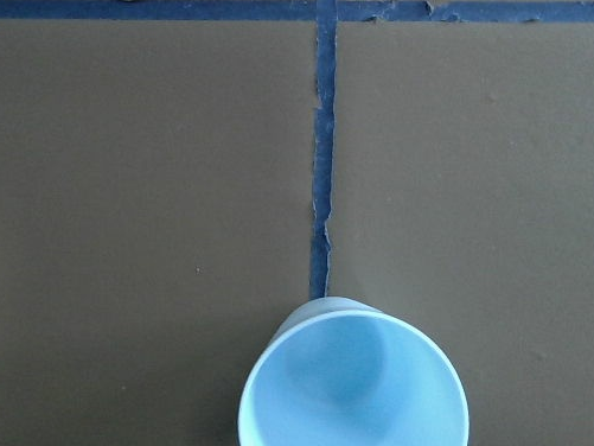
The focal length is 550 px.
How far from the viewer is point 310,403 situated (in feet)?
0.844

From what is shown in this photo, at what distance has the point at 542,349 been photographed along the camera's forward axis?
0.270 m

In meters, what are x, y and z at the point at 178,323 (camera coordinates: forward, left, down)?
(0.268, 0.058, 0.049)

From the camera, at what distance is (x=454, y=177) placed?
0.265 meters

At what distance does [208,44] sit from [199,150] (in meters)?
0.051

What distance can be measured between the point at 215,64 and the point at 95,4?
0.215 feet

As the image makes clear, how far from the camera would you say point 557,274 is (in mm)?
268

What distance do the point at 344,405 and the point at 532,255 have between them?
11.4cm

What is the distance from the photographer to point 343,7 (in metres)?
0.261

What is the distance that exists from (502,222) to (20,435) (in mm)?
258

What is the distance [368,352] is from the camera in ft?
0.862

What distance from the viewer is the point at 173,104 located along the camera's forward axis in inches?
10.33

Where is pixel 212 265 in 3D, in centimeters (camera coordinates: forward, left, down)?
(26.7, 4.1, 2.1)

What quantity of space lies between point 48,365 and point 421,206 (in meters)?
0.199

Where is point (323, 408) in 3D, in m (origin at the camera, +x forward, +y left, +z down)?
(0.258, -0.012, 0.086)

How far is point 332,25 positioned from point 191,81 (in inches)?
2.87

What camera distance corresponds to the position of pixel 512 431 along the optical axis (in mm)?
272

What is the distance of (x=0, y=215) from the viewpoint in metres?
0.265
